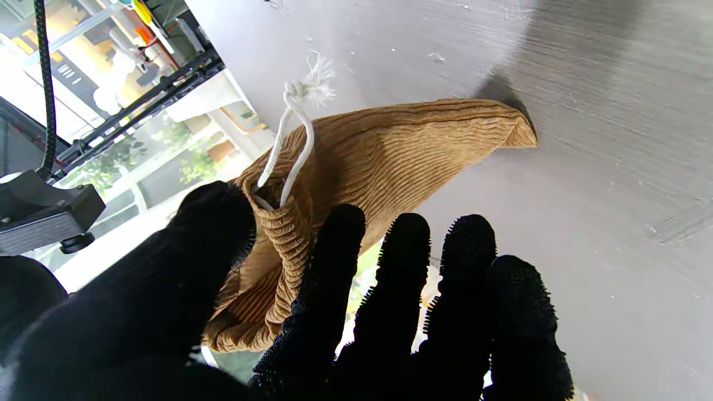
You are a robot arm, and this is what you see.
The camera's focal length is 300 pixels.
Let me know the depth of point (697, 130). 13.3 centimetres from the camera.
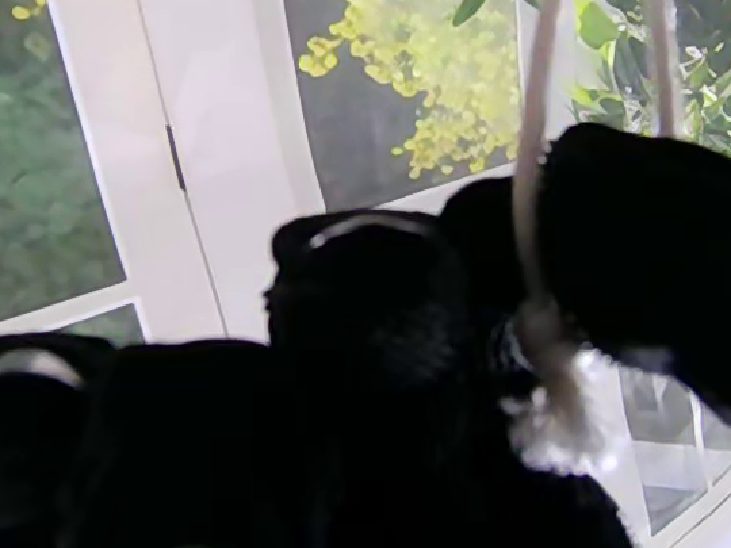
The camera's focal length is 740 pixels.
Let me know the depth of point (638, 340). 7.6 centimetres from the camera.
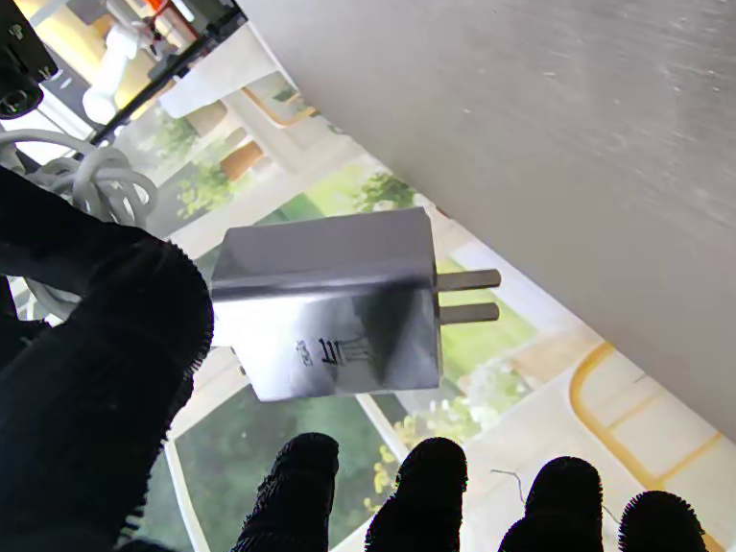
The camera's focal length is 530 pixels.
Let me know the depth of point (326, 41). 55.4 centimetres from the camera.
